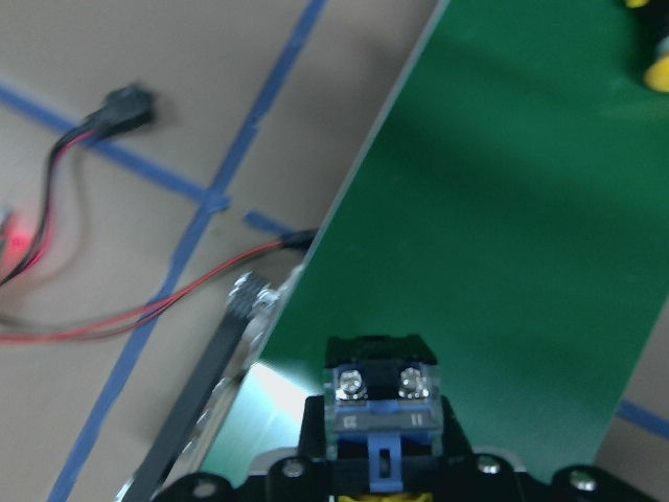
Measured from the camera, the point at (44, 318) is 10.9 inches away.
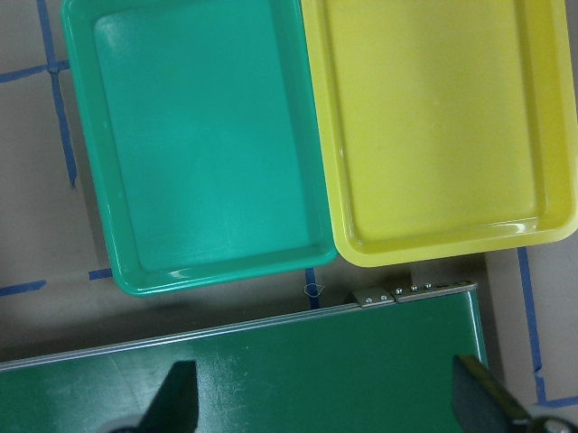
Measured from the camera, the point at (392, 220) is 18.2 inches away.
